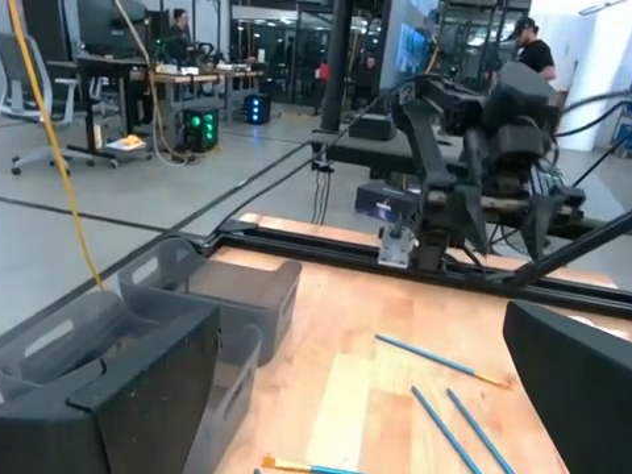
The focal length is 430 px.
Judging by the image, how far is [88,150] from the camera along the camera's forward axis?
4.006 metres

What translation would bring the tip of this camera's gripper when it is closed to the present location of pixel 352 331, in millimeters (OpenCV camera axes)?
(37, 106, 459)

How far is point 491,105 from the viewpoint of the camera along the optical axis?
503 mm

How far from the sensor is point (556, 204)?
47.2 centimetres

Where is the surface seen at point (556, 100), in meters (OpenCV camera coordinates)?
(0.270, -0.153, 0.473)

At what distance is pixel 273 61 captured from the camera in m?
5.853

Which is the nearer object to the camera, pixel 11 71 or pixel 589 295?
pixel 589 295

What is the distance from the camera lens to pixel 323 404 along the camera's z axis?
44.0 centimetres

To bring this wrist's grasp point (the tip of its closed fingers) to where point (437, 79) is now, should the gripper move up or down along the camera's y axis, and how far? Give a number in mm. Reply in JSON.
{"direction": "up", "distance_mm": 282}

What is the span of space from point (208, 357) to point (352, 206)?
11.385ft

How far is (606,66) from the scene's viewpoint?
511.2cm

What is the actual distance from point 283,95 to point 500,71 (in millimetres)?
5834

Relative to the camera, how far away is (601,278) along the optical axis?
2.549 feet

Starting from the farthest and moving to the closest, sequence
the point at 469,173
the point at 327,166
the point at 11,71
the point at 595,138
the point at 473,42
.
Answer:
the point at 595,138
the point at 473,42
the point at 11,71
the point at 327,166
the point at 469,173

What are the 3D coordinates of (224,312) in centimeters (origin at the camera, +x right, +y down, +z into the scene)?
(-9.6, 8.0, 44.9)

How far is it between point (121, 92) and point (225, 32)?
202.1cm

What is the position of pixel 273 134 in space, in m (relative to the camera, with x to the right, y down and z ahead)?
(-0.585, -1.400, 5.884)

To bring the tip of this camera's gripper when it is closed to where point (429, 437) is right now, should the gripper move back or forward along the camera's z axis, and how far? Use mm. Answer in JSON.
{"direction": "forward", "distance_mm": 302}

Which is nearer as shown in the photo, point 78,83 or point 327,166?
point 327,166

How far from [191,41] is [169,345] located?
5444 mm

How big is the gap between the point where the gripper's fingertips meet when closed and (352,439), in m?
0.342

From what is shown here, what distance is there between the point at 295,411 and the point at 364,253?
38.8cm

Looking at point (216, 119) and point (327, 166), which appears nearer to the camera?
point (327, 166)

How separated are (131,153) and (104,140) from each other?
262 mm

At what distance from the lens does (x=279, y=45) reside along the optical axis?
577.6 centimetres

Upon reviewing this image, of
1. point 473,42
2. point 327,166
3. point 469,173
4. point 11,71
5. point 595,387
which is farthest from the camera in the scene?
point 473,42

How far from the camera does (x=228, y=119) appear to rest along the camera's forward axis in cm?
626.8
